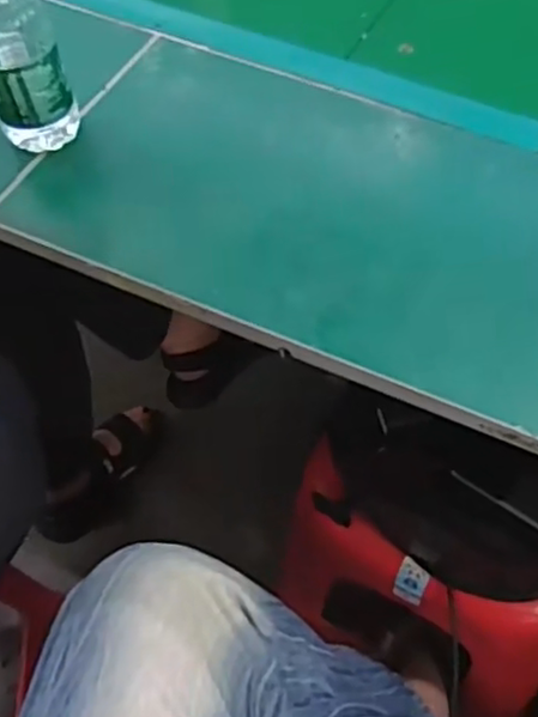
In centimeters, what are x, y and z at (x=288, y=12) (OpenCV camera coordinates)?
(4.5, -69.9, 154.7)

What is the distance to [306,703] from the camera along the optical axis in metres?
0.645

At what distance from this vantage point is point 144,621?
55.5cm

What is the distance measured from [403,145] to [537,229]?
132 mm

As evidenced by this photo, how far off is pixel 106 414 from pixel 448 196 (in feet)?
2.687

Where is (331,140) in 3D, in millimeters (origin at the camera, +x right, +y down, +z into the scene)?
(55, -184, 642)

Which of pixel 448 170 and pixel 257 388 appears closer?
pixel 448 170

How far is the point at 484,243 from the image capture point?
22.60 inches

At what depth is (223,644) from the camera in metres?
0.571

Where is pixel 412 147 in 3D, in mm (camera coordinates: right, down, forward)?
(120, -174, 622)

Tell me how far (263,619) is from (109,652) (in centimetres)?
12.4

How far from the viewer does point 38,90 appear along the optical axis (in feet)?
1.931

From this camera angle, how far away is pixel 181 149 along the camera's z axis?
0.657m

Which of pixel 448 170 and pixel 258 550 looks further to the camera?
pixel 258 550

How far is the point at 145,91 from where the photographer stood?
677mm

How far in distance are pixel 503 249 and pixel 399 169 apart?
11.0 cm

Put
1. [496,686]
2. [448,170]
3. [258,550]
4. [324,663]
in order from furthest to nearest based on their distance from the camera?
[258,550]
[496,686]
[324,663]
[448,170]

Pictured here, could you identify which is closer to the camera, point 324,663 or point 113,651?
point 113,651

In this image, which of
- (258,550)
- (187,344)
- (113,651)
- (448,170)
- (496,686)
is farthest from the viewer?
(258,550)

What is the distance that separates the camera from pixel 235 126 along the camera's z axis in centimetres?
66.3

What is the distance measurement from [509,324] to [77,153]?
0.374 meters

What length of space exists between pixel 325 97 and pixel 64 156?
223 mm

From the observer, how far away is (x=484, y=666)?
0.766m
